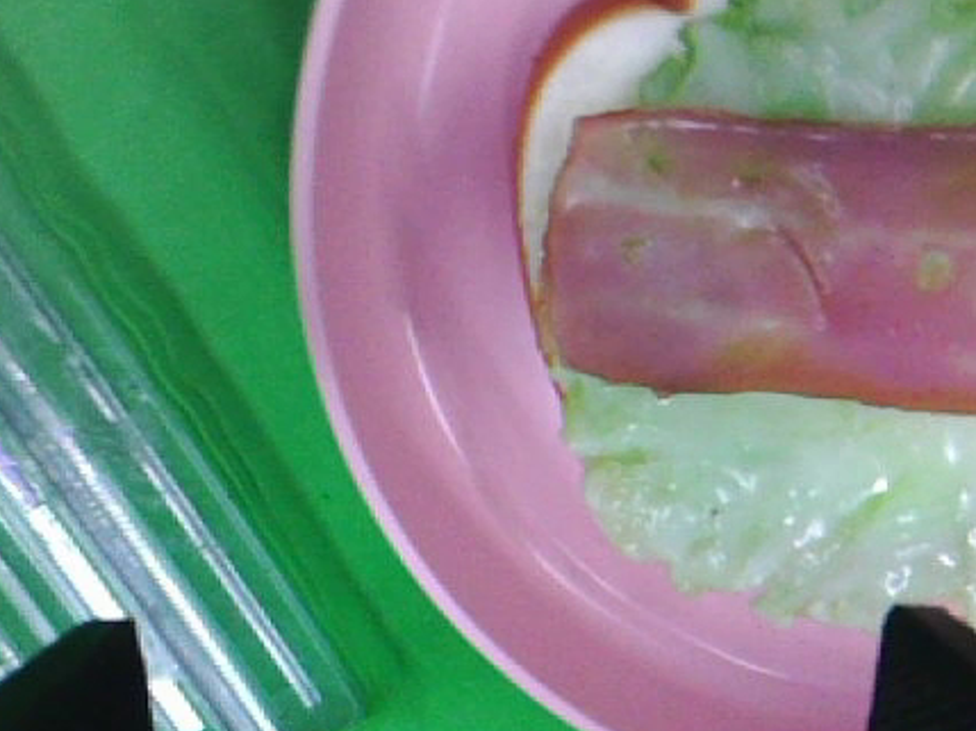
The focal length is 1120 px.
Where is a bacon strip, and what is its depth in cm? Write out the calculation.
Pixel: (954, 269)
Edge pixels: (885, 405), (906, 128)
Size in pixels = √((906 − 885)² + (405 − 128)²) = 278 px
Real size ≈ 4.3 cm
Depth = focal length × real size ÷ size in pixels = 1120 × 4.3 ÷ 278 = 17.3 cm
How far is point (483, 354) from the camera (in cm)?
21.0
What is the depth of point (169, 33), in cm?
20.5
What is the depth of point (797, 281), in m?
0.17
